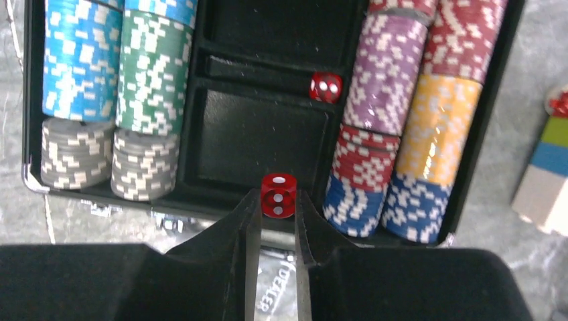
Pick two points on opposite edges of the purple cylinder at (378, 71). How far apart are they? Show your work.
Physical size: about 3.9 cm
Endpoints: (354, 66), (416, 80)
Apparent size = sqrt((416 - 354)^2 + (80 - 66)^2) = 64 px
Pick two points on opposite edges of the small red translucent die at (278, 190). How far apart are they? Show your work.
Physical size: about 2.3 cm
Endpoints: (278, 173), (278, 218)
Apparent size = 218 - 173 = 45 px
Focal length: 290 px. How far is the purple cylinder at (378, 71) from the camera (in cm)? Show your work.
Distance = focal length * physical size / apparent size = 290 * 3.9 / 64 = 17.7 cm
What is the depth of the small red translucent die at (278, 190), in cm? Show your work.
Distance = focal length * physical size / apparent size = 290 * 2.3 / 45 = 14.8 cm
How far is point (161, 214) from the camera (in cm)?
19.3
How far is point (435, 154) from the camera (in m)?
0.185
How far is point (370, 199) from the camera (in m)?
0.188
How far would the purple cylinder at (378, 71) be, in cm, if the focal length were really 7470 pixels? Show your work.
Distance = focal length * physical size / apparent size = 7470 * 3.9 / 64 = 455.2 cm
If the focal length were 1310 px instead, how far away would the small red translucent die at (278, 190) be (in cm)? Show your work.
Distance = focal length * physical size / apparent size = 1310 * 2.3 / 45 = 67.0 cm
